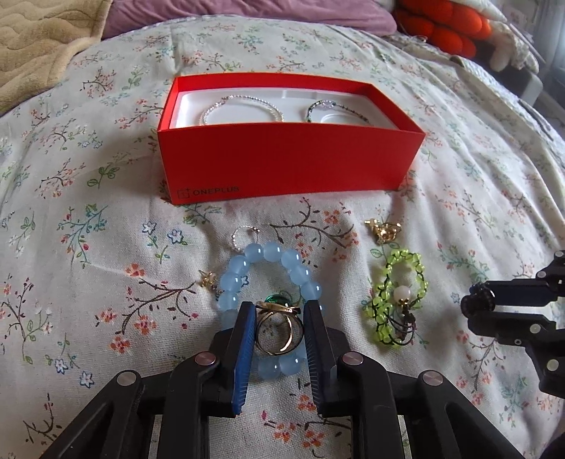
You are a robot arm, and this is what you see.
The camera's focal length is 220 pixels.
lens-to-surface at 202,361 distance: 7.5 centimeters
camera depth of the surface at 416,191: 20.4 centimeters
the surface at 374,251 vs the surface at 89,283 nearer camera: The surface at 89,283
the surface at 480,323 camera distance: 11.9 centimeters
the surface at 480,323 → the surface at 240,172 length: 17.9 centimeters
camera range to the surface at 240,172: 15.5 centimeters
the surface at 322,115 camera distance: 19.6 centimeters
